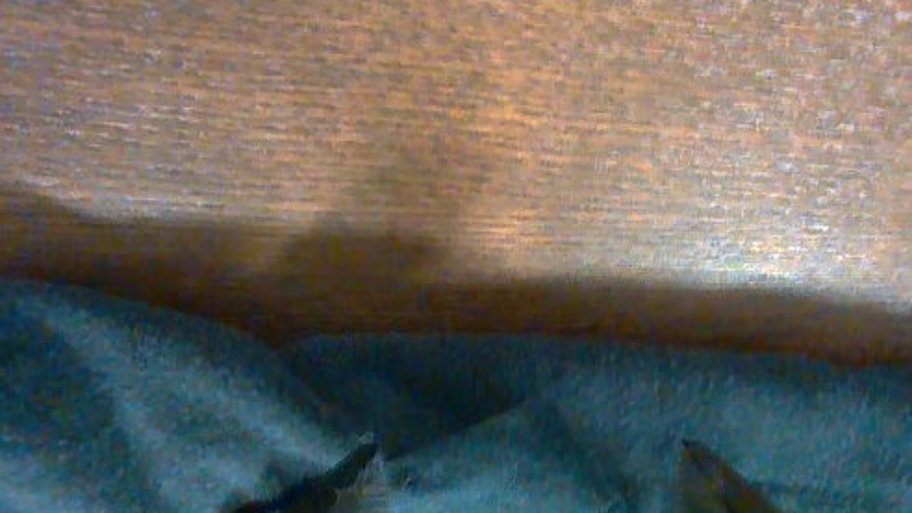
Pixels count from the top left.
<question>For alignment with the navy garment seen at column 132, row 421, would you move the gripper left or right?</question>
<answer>left</answer>
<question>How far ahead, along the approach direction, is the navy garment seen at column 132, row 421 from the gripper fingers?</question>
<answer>1.3 cm</answer>
